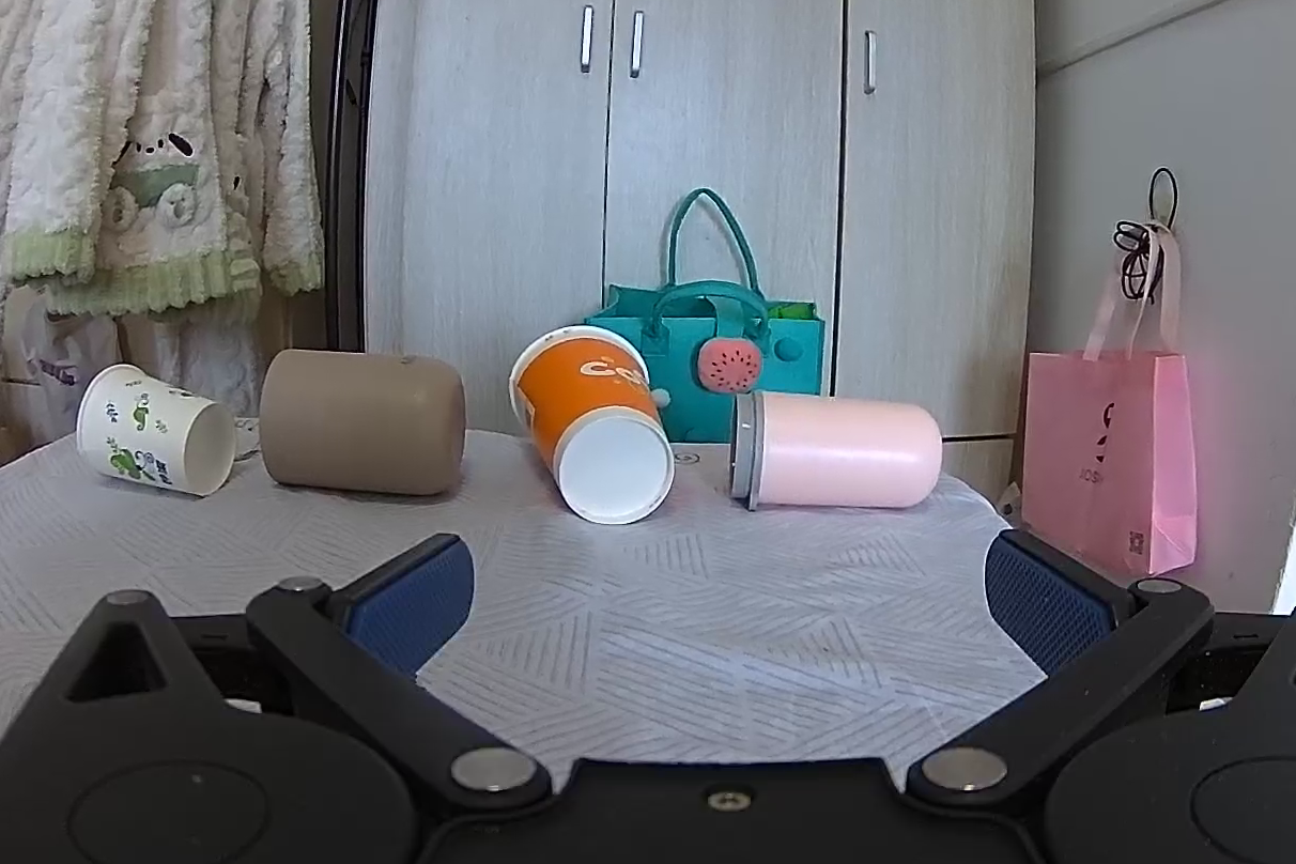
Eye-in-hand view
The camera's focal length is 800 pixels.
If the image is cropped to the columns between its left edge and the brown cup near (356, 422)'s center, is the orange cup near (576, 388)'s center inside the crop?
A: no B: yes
A
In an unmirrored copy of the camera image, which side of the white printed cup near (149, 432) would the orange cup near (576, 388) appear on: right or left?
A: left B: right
B
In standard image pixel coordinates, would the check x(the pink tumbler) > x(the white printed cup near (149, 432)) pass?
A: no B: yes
B
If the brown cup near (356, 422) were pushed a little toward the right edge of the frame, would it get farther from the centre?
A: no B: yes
A
